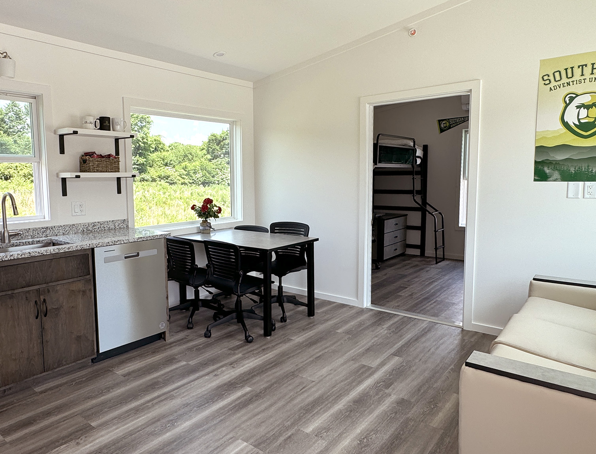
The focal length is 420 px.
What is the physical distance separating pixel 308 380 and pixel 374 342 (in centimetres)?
92

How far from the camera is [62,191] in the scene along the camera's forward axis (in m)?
3.39

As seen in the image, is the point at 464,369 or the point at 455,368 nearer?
the point at 464,369

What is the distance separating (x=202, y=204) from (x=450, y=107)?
4.83 meters

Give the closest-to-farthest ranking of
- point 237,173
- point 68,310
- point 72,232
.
point 68,310 < point 72,232 < point 237,173

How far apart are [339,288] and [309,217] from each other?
2.86ft

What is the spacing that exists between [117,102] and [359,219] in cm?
269

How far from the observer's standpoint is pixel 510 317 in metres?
3.88

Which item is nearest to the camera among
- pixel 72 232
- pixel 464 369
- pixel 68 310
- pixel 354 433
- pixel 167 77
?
pixel 464 369

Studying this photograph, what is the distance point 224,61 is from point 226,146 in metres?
1.13

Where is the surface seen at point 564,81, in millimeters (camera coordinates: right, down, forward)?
(1995, -1117, 3485)

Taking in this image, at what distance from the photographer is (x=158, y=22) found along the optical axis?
3306 millimetres

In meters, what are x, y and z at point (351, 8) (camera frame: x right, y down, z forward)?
(0.43, -1.84, 3.60)

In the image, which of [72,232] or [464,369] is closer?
[464,369]

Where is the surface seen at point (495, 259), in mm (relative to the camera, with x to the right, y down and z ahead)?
(1676, 278, 3926)

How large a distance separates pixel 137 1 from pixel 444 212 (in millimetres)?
6192

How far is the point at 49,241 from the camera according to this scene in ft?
10.3

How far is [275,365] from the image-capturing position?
10.6 ft

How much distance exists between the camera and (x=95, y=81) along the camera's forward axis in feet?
11.8

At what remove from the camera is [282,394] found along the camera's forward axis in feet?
9.23

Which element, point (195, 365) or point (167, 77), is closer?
point (195, 365)

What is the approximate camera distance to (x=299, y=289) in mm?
5194

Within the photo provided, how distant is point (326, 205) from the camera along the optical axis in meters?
4.80
